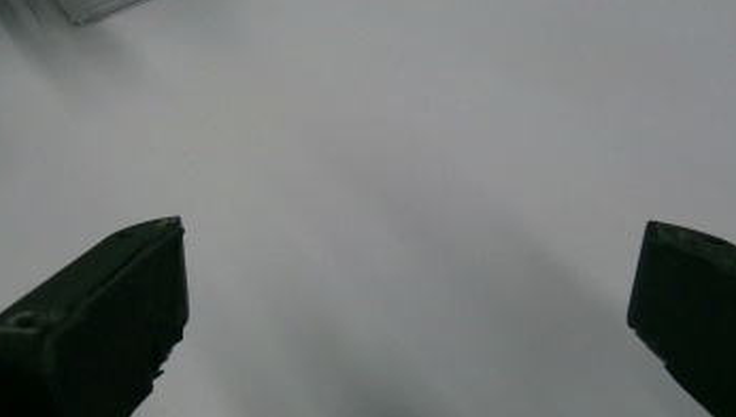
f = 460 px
Question: Determine whether the surface at (492, 141) or the surface at (192, 354) is closer to the camera.
Answer: The surface at (192, 354)

Question: How far into the scene is the surface at (734, 237), counting from the camera, in cm?
Answer: Approximately 17.7cm

Question: How far away does the surface at (247, 388) sit from the point where this was shot, in cm?
Answer: Approximately 15.4cm

Question: Tell me: the surface at (598, 37) or the surface at (105, 171), which is nearer the camera?
Answer: The surface at (105, 171)

Question: What's the depth of the surface at (637, 60) in this frame, in cm?
Answer: Approximately 24.0cm

Question: Could you tell me how far apart the surface at (192, 354) and the surface at (247, 388) really are, in cm?
Answer: Approximately 2.4cm

